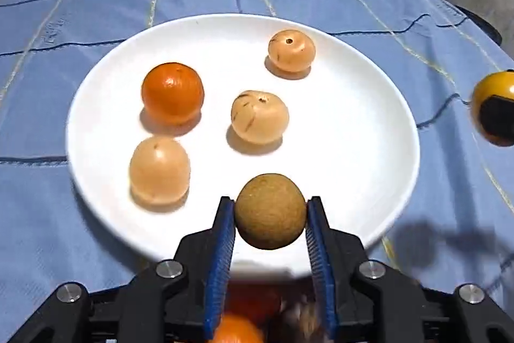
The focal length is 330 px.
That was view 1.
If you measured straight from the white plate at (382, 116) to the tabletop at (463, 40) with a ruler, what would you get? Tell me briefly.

Best guess: 0.28 m.

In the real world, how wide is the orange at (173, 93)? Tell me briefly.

Probably around 0.05 m.

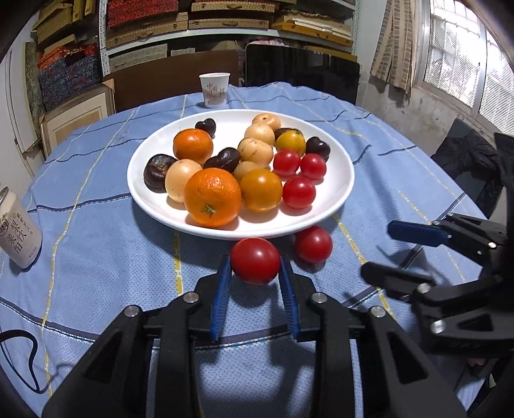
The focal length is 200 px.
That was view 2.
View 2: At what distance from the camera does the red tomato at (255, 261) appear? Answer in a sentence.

It's about 0.11 m away.

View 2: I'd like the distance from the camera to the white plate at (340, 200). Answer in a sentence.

It's 0.15 m away.

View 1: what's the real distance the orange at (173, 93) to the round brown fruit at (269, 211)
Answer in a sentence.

I'd say 0.14 m.

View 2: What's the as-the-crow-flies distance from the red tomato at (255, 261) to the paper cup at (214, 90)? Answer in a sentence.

They're about 0.42 m apart.

